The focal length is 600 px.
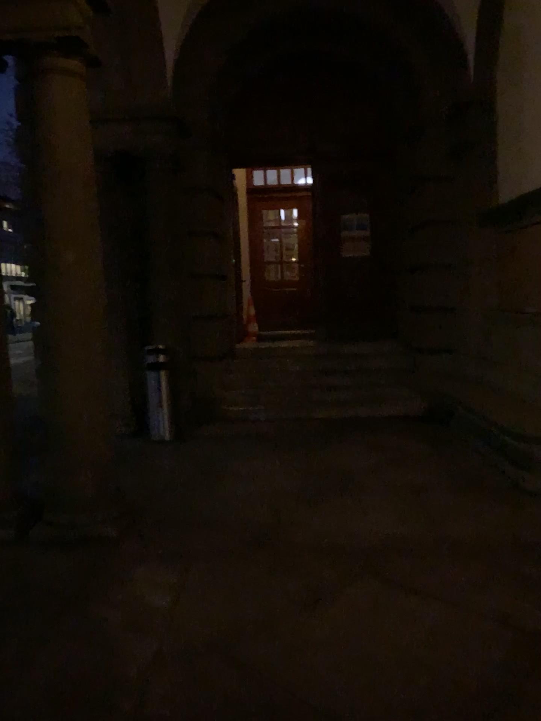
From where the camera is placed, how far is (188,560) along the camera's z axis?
3428mm

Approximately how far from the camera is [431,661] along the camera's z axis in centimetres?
241

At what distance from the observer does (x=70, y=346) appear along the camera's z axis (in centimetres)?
376

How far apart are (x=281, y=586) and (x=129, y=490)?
1973 mm

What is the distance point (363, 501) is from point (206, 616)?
1730mm

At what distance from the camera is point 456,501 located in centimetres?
414

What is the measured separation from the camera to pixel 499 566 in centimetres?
320

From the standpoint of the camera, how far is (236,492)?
14.9 ft

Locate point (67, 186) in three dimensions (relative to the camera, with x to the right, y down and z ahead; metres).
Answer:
(-1.23, -1.02, 3.69)

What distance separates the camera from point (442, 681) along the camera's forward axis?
228 centimetres

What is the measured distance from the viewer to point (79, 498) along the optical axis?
3896mm

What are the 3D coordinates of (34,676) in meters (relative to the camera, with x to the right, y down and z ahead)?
(-0.94, 1.29, 2.41)

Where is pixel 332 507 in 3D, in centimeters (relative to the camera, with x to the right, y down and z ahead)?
(44, 107, 417)

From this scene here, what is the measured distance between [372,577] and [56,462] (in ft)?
6.92

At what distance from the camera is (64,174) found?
3676 mm

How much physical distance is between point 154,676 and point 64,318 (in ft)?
7.15

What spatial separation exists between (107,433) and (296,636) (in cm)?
198
